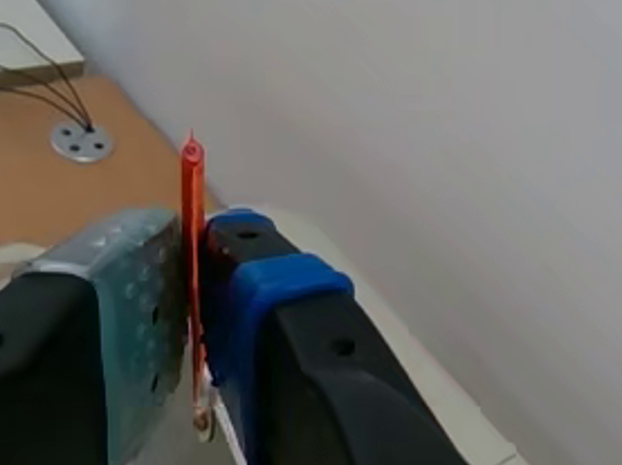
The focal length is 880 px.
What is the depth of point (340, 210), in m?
0.89
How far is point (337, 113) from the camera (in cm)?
85.9
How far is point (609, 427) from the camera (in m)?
0.71
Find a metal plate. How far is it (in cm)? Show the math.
Position in the image: (88, 147)
Edges: (50, 140), (112, 145)
Span in the image = √((112 - 50)² + (145 - 140)²) = 62 px
Actual span ≈ 7.4 cm
Distance from the camera = focal length × actual span / span in the image = 880 × 7.4 / 62 = 105.0 cm
